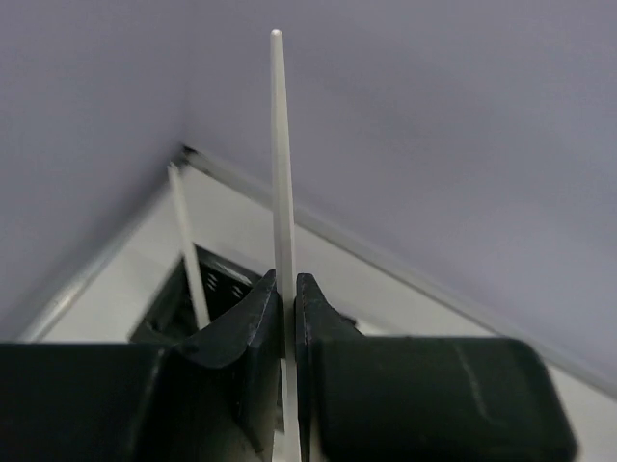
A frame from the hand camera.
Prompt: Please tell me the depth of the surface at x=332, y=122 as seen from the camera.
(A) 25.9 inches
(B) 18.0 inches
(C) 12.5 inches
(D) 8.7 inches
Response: (B)

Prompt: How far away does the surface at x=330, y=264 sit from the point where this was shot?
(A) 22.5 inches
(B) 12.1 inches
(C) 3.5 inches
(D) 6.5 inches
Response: (A)

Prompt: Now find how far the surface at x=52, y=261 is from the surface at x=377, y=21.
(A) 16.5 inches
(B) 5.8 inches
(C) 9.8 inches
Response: (A)

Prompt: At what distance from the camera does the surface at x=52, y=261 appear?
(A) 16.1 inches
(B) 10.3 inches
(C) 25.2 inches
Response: (A)

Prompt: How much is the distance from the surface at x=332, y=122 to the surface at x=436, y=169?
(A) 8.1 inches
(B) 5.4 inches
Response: (B)

